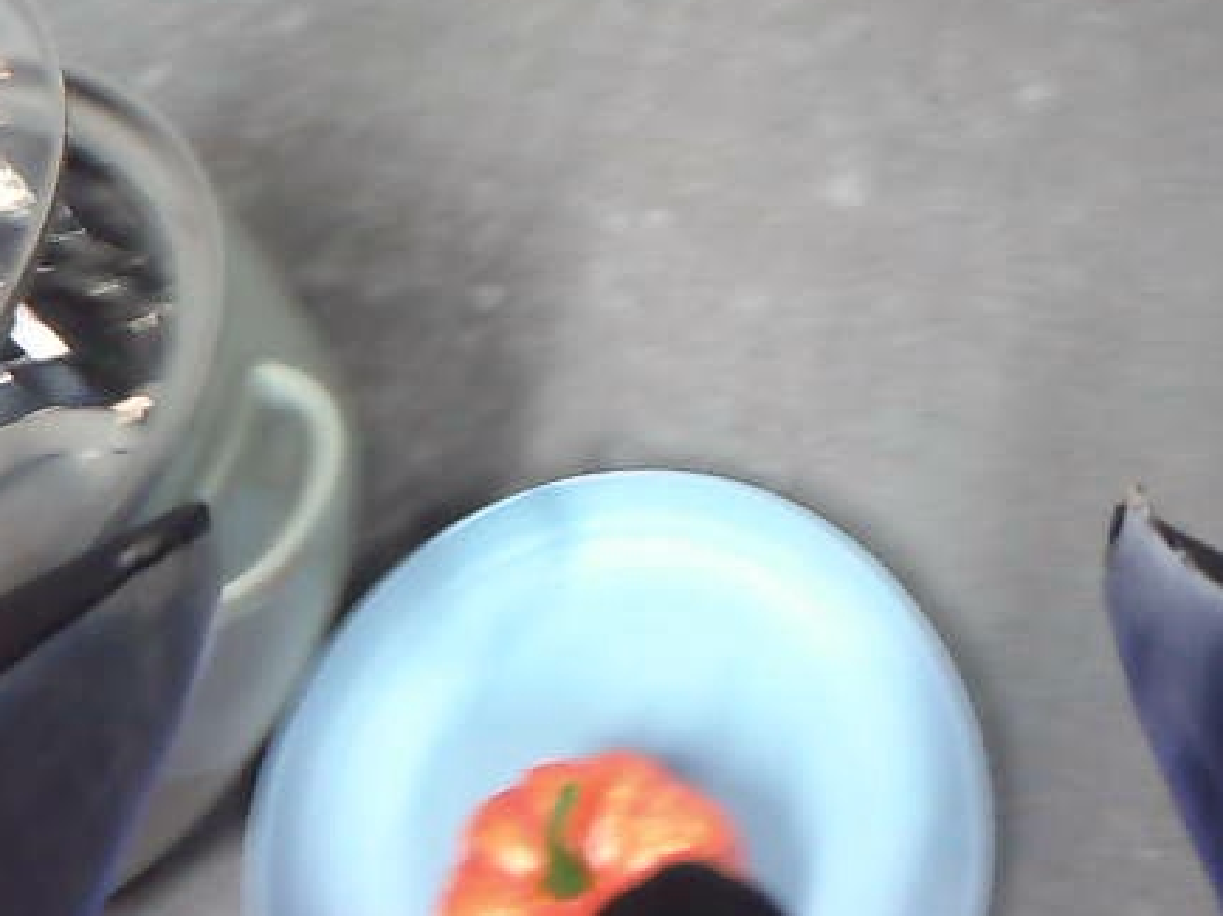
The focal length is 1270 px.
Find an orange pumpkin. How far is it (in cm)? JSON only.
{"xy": [584, 830], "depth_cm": 31.2}
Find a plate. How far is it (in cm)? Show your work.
Position in the image: (691, 621)
Edges: (291, 721), (973, 721)
Size in pixels = 973 − 291 = 682 px
Physical size ≈ 19.5 cm
Depth = focal length × physical size ÷ size in pixels = 1270 × 19.5 ÷ 682 = 36.3 cm
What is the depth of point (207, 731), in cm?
33.4
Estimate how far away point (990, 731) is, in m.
0.372
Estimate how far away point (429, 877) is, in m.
0.364
